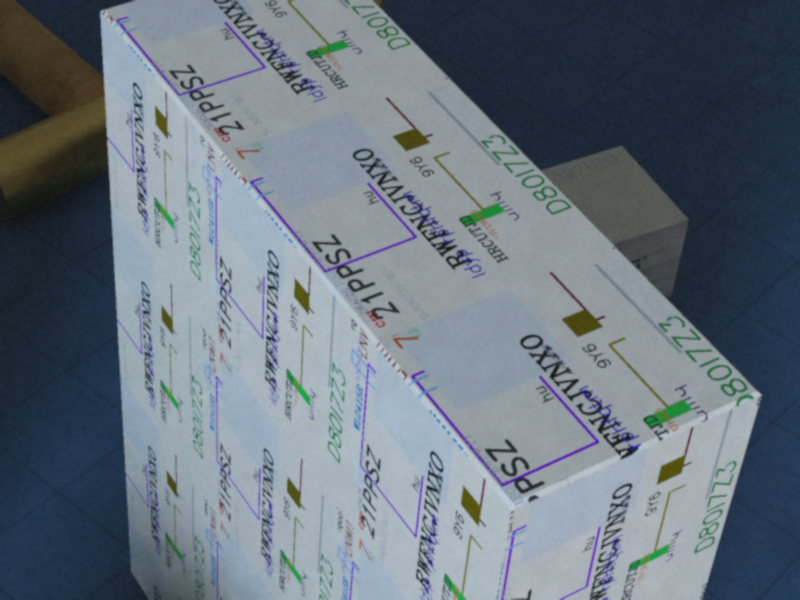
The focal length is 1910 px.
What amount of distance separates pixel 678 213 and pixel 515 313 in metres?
0.297

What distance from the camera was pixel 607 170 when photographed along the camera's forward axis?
0.674m

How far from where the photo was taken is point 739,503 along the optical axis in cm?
62.0

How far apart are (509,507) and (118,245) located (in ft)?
0.583

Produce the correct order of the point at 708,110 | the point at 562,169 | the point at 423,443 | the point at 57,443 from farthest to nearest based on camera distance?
the point at 708,110, the point at 562,169, the point at 57,443, the point at 423,443

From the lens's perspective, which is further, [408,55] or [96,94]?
[96,94]

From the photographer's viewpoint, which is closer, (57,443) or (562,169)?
(57,443)

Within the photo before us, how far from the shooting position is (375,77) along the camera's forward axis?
42.5 centimetres

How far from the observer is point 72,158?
0.689 meters

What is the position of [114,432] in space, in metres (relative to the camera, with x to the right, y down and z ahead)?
(-0.093, 0.043, 0.624)

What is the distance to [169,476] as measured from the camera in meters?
0.515

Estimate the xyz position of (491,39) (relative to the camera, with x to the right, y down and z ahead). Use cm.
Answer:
(3.8, -10.8, 78.9)

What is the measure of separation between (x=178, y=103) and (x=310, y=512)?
0.096m

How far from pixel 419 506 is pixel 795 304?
345 millimetres

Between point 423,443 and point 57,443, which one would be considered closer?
point 423,443

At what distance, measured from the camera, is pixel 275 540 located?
0.457m

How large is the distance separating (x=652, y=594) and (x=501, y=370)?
2.58 inches

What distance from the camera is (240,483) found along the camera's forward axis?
465mm

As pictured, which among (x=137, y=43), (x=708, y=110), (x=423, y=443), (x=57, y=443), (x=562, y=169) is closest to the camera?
(x=423, y=443)

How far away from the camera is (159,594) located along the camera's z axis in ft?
1.852

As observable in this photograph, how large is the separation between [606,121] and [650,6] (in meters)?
0.083

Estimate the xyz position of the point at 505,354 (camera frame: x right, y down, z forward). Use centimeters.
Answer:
(2.0, 1.0, 36.7)

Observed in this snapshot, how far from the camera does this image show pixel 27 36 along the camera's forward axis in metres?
0.729
